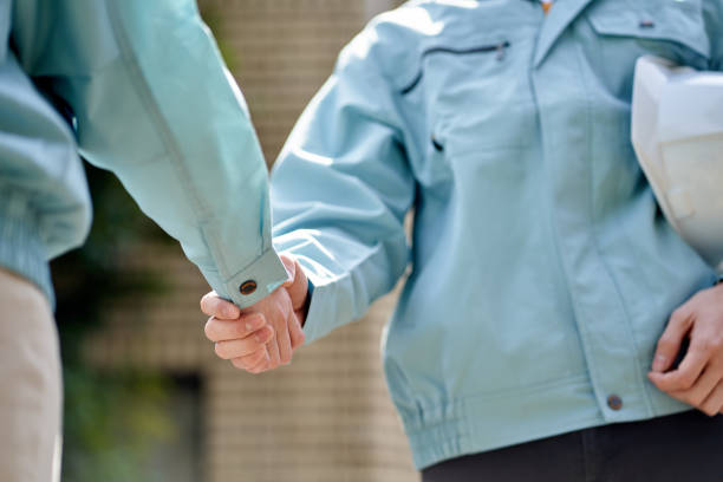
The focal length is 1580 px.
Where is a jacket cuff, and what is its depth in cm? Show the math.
Position in the image: (251, 280)
Opposite edges: (216, 293), (285, 268)
Apparent size = sqrt((285 - 216)**2 + (293 - 268)**2) = 73 px
Real size ~ 9.5 cm
Distance from the camera = focal length * real size / apparent size = 1580 * 9.5 / 73 = 205.6 cm
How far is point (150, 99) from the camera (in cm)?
183.6
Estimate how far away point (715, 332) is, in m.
2.182
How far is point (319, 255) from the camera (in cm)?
231.6
